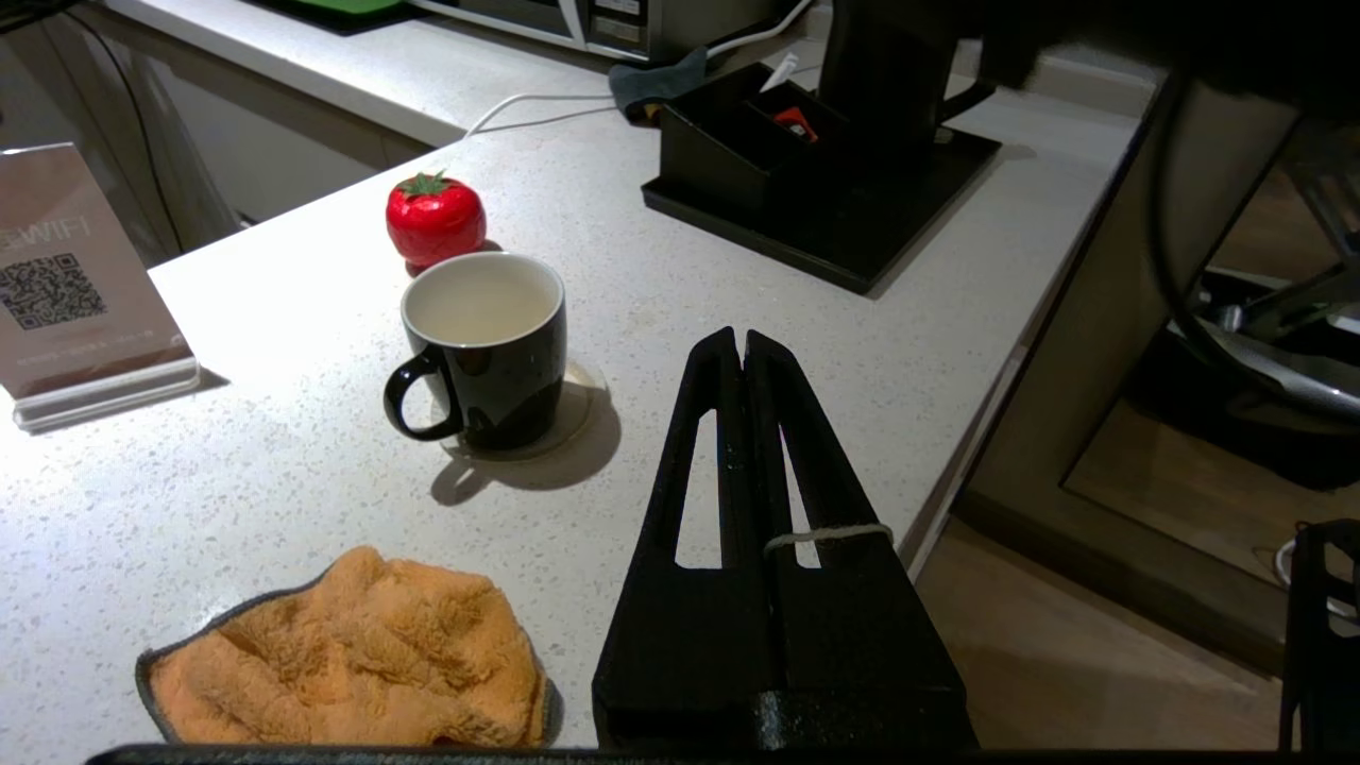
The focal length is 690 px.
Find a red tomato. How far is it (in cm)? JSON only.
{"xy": [437, 216], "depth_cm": 52.1}
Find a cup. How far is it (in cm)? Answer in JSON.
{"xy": [483, 304], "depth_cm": 40.7}
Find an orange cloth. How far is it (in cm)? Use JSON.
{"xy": [379, 660], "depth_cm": 28.8}
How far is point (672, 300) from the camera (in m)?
0.552
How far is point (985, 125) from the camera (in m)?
0.833
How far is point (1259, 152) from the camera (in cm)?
81.5
